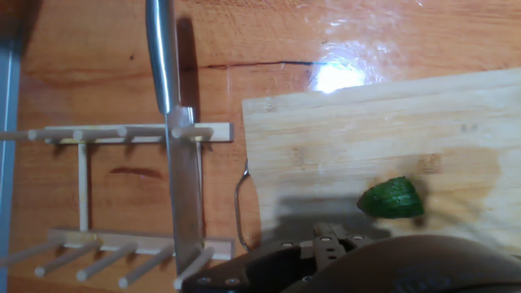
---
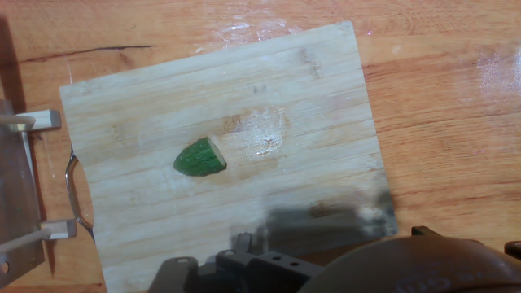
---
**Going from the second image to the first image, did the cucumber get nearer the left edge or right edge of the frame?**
right edge

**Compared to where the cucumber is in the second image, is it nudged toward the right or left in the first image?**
right

